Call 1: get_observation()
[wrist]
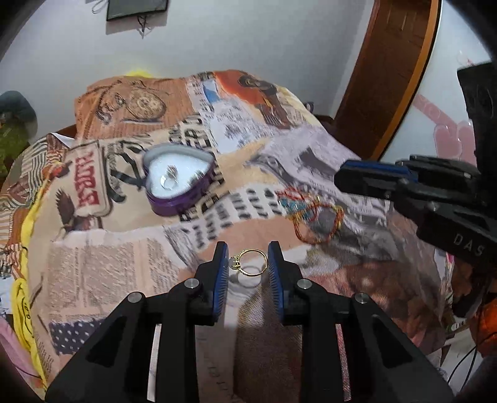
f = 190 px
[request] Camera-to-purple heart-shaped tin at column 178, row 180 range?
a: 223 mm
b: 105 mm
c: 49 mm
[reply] a
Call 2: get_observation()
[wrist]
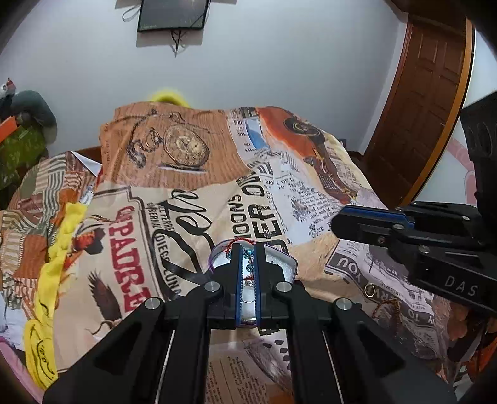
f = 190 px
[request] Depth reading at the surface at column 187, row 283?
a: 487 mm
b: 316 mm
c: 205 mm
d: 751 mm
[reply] c
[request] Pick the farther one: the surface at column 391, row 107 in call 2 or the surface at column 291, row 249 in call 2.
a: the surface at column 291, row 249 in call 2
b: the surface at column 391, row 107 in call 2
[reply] b
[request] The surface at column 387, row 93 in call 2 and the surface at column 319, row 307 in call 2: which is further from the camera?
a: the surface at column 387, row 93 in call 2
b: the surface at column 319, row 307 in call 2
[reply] a
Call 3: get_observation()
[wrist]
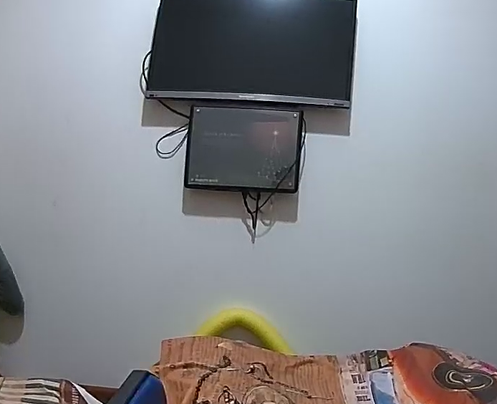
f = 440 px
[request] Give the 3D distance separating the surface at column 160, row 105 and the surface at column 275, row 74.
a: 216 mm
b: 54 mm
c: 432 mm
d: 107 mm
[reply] c
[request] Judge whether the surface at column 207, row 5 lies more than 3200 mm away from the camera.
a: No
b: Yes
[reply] a
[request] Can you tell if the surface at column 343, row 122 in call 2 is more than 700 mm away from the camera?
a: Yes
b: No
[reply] a
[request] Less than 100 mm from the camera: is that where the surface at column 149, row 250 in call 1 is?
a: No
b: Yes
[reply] a
